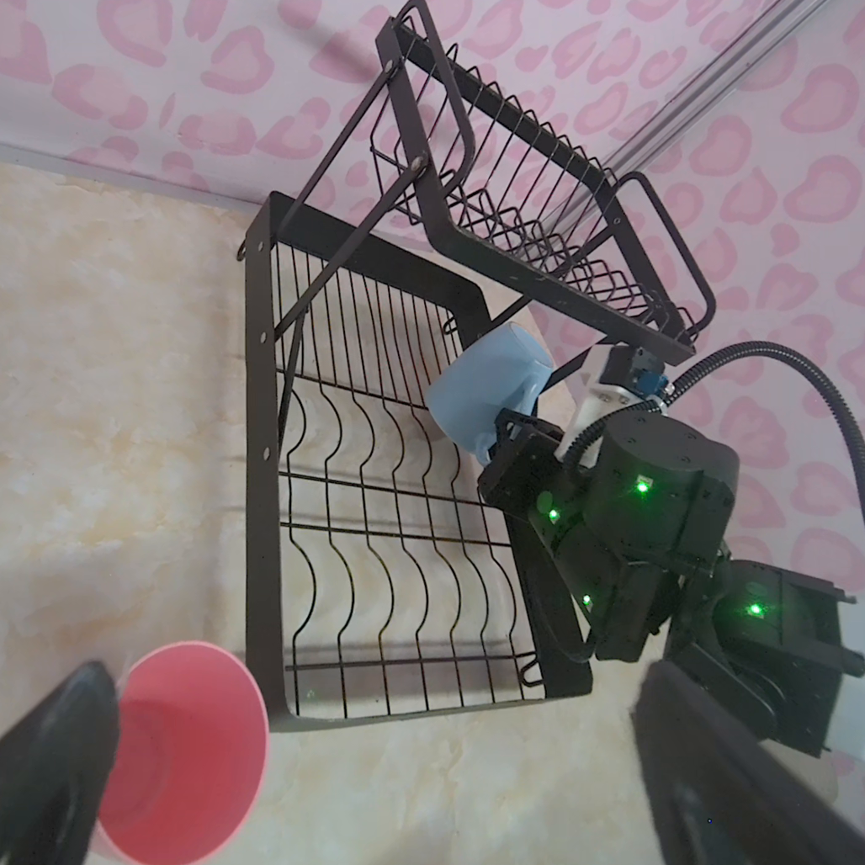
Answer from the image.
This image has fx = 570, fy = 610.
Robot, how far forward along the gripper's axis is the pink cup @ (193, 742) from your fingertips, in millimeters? Roughly 122 millimeters.
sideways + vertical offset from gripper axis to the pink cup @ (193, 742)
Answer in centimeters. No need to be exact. 10 centimeters left, 21 centimeters down.
